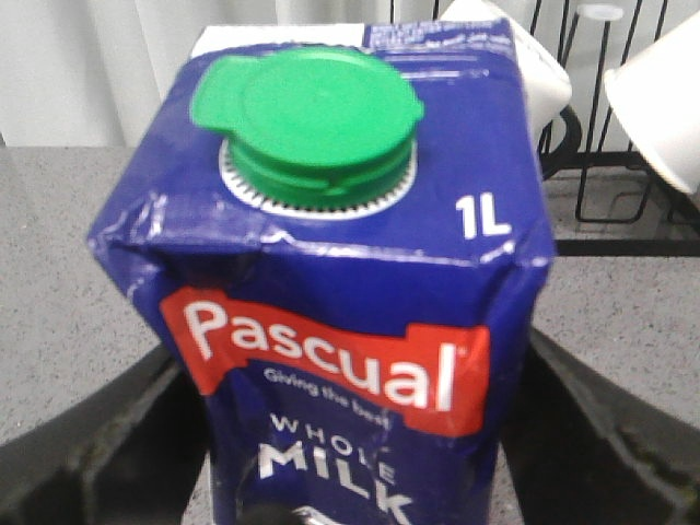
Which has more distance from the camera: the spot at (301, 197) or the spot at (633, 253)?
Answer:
the spot at (633, 253)
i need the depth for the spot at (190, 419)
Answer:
9.5 cm
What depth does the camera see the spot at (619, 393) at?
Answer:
8.0 cm
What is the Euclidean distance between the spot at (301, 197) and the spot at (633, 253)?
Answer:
37.2 cm
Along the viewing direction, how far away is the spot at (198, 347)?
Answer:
8.0 cm
